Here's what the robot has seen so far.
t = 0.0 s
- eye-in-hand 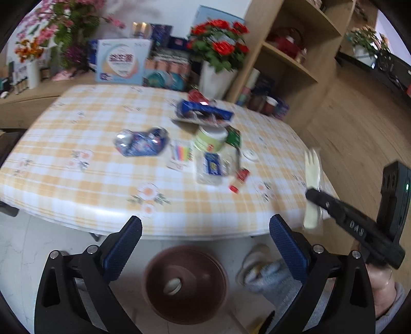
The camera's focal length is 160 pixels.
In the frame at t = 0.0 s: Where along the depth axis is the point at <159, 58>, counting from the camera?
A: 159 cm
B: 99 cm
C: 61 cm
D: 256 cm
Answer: C
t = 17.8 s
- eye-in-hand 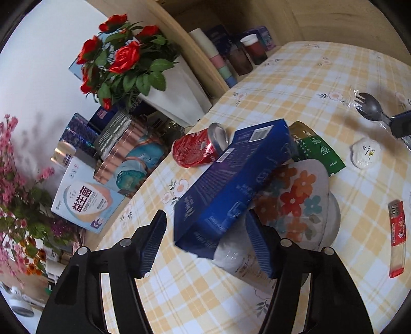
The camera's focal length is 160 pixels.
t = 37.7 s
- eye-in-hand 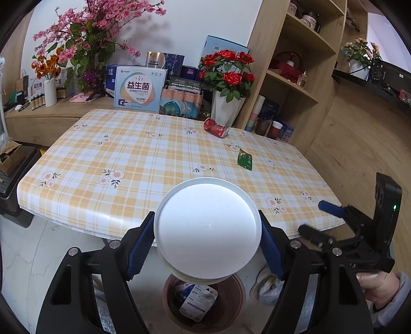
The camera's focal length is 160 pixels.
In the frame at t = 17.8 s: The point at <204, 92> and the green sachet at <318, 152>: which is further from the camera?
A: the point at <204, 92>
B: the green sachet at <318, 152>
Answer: A
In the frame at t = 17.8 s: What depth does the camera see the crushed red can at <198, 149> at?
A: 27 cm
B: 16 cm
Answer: A
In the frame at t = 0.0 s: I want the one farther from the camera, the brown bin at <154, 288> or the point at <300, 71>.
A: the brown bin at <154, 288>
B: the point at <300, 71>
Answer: B
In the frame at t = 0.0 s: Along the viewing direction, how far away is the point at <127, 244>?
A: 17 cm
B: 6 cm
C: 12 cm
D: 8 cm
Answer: D
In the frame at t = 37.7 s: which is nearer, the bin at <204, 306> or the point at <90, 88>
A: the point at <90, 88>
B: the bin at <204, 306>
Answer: B
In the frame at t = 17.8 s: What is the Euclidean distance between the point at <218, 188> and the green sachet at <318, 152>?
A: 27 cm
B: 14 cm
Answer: B
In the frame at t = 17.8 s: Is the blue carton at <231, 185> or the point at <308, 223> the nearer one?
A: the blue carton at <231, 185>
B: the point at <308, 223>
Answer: B
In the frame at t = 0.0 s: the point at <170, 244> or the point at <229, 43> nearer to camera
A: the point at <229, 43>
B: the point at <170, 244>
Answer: A
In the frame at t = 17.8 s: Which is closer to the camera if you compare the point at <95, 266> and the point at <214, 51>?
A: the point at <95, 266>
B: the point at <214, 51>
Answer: A
